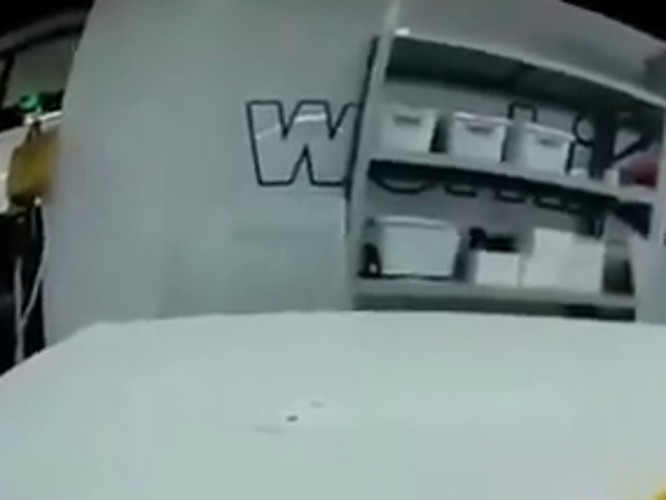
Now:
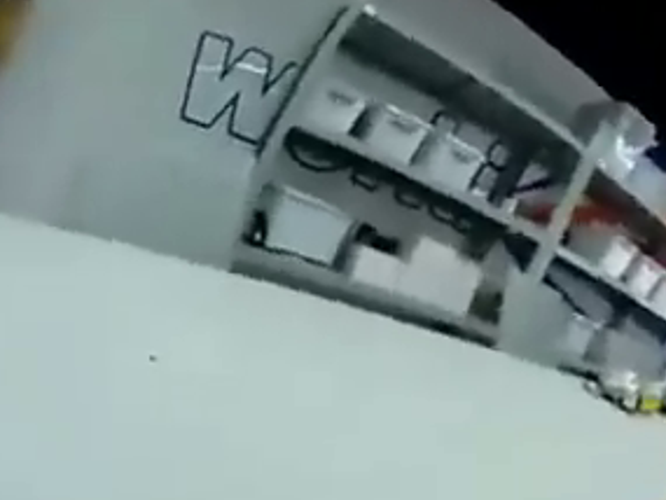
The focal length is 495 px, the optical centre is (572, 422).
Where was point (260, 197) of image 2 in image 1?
[364, 232]
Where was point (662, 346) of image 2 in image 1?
out of view
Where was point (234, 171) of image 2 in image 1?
[328, 216]
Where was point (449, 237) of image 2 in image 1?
[562, 221]
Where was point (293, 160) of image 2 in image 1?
[384, 189]
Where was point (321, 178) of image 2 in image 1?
[417, 199]
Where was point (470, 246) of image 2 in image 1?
[586, 225]
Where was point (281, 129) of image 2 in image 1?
[362, 165]
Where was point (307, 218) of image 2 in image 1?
[416, 239]
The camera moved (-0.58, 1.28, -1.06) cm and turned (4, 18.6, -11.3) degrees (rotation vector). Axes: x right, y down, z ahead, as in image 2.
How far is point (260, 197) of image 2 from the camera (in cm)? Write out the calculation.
Match in image 1: (364, 232)
Lens distortion: too large to triangulate
Estimated depth ≈ 152.9 cm
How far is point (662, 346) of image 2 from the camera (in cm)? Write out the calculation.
Match in image 1: out of view, so can't triangulate
Estimated depth ≈ 330.4 cm
